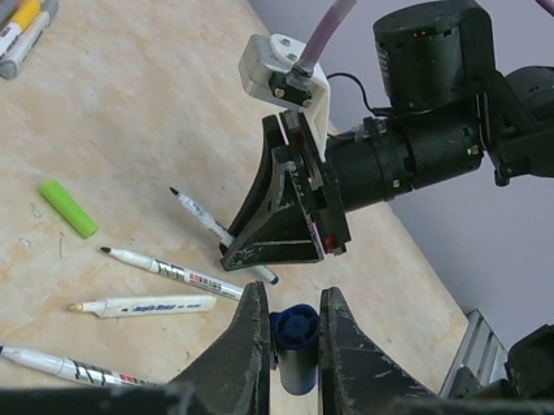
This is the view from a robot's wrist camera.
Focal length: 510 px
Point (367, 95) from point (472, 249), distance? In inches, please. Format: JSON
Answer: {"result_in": 12}
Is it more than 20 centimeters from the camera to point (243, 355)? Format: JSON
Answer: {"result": false}
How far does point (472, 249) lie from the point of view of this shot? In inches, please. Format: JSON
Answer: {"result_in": 32}
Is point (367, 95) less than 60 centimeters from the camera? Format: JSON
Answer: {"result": false}
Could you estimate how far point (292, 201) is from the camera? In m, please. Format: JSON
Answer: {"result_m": 0.35}
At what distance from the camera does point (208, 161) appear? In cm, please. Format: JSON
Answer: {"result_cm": 49}
